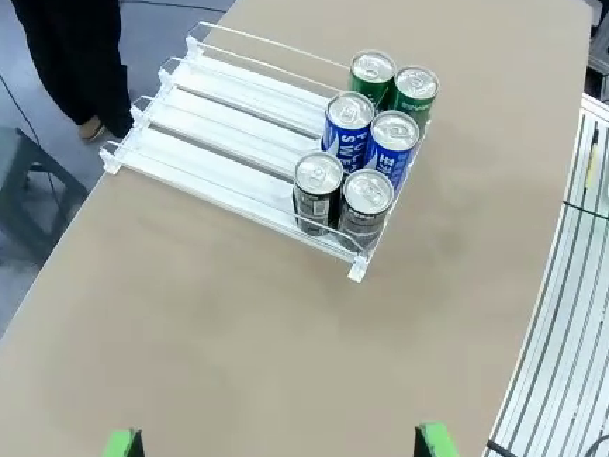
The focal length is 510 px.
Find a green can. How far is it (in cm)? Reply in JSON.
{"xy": [373, 69], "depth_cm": 53.8}
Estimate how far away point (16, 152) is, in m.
1.250
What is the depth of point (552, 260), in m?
0.745
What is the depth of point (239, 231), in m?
0.632
